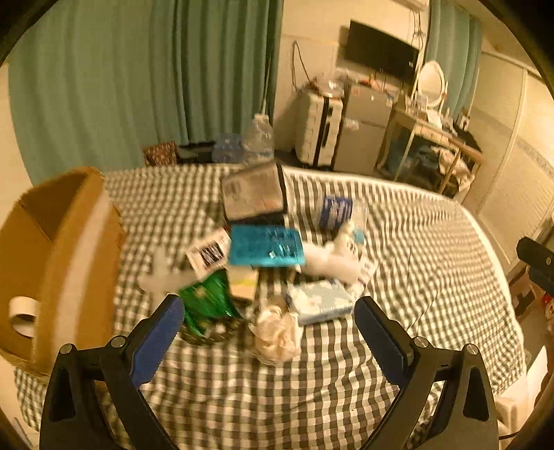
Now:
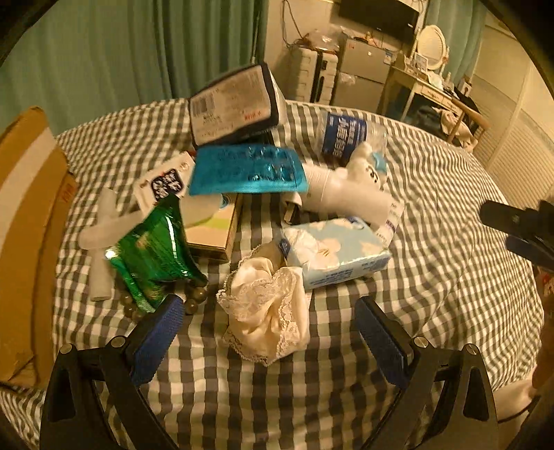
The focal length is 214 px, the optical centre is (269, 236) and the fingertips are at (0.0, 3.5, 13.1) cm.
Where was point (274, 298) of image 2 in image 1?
[281, 329]
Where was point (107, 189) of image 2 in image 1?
[156, 244]
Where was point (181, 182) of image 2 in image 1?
[222, 253]
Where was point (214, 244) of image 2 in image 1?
[246, 296]
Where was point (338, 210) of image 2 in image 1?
[325, 274]
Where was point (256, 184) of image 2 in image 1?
[272, 259]
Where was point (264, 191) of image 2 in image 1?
[277, 265]
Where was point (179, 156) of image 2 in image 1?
[218, 230]
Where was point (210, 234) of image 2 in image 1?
[244, 289]
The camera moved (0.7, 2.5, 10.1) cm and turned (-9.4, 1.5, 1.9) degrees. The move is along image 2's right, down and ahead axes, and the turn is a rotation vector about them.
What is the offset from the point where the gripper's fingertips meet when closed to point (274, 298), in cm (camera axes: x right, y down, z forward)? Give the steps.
Match in image 1: (281, 329)
Lens distortion: small
Without the rotation = (281, 329) rotated by (9.4, -1.5, -1.9) degrees = (277, 289)
Parallax in y = 289 - 298 = -9 px, too small to triangulate
Depth ≈ 10.9 cm
Right of the camera = (x - centre x) * depth / focal length = (274 - 269) * 10.9 / 214 = 0.3 cm
Down from the camera = (y - centre y) * depth / focal length = (298 - 236) * 10.9 / 214 = 3.2 cm
Offset = (right, down, depth) - fingertips = (0.3, 3.2, 10.9) - (0.0, 3.5, 13.1) = (0.3, -0.3, -2.2) cm
Between the fingers? yes
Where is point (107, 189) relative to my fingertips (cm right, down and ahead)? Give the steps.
Match in image 1: (156, 244)
Lens distortion: too large to triangulate
Depth ≈ 18.5 cm
Right of the camera ≈ -18.1 cm
Down from the camera ≈ -5.3 cm
Offset = (right, down, depth) - fingertips = (-18.1, -5.3, 18.5) - (0.0, 3.5, 13.1) = (-18.1, -8.8, 5.4) cm
Between the fingers? no
